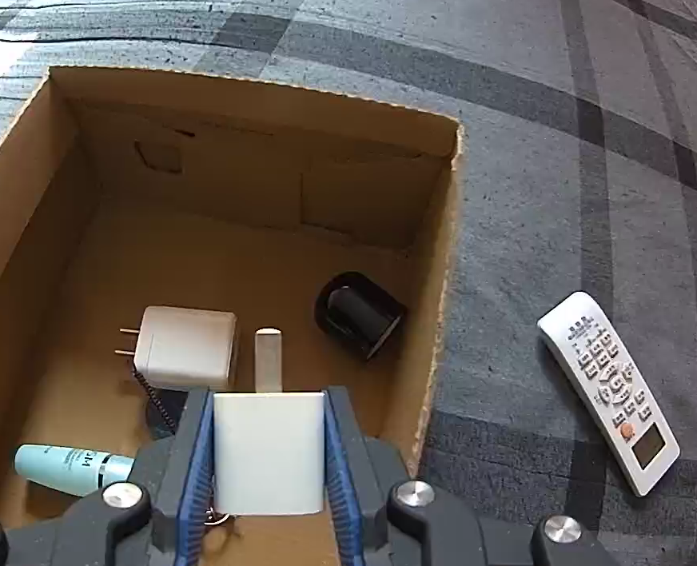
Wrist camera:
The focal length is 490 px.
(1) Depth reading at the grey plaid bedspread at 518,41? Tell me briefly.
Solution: Estimated at 422 mm.
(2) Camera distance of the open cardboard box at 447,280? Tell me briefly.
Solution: Roughly 172 mm from the viewpoint.
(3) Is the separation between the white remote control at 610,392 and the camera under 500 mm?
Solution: Yes
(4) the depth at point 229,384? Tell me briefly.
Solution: Approximately 239 mm.
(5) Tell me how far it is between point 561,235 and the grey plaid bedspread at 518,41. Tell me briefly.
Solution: Approximately 221 mm.
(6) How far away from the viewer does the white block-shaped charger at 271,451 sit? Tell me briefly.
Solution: Roughly 104 mm.
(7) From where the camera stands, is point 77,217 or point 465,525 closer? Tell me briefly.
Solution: Point 465,525.
